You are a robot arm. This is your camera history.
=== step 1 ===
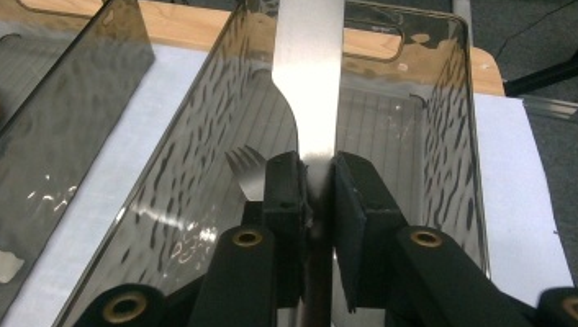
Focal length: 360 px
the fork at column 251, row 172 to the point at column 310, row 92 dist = 148 mm
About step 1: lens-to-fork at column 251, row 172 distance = 240 mm
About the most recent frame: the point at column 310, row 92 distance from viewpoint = 97 mm
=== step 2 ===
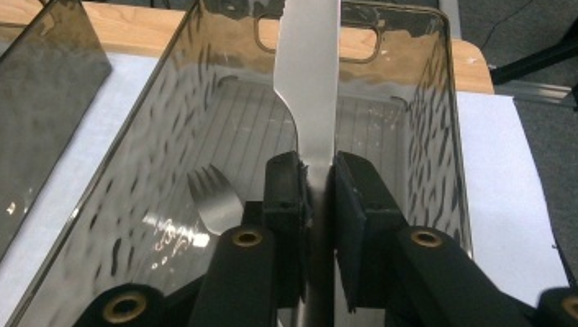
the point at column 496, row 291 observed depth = 57 mm
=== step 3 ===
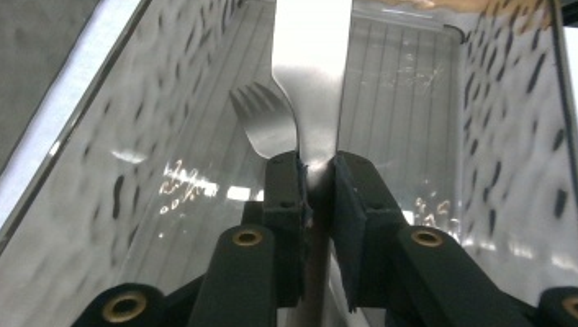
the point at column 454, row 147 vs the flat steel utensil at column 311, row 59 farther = the point at column 454, row 147
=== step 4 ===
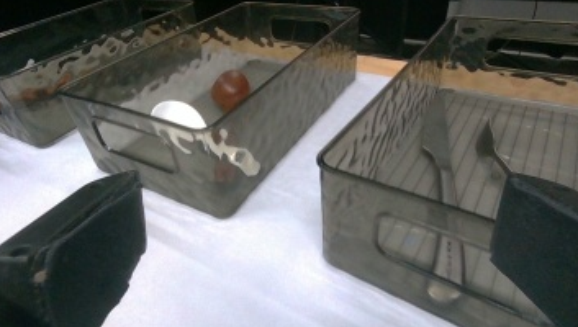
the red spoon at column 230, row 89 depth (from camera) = 371 mm
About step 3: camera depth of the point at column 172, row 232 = 166 mm
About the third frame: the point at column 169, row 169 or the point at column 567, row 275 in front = the point at column 567, row 275
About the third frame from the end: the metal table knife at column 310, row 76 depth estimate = 97 mm
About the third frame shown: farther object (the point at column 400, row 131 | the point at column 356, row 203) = the point at column 400, row 131
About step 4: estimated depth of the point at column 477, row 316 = 167 mm
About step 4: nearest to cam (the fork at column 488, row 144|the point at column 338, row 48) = the fork at column 488, row 144
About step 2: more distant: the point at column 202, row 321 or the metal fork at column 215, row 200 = the metal fork at column 215, row 200
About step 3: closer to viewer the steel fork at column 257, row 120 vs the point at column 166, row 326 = the point at column 166, row 326
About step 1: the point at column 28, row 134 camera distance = 186 mm
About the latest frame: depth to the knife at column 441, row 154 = 290 mm
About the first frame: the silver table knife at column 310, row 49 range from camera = 97 mm
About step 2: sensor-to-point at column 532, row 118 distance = 1102 mm
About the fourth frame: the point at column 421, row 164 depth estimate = 281 mm
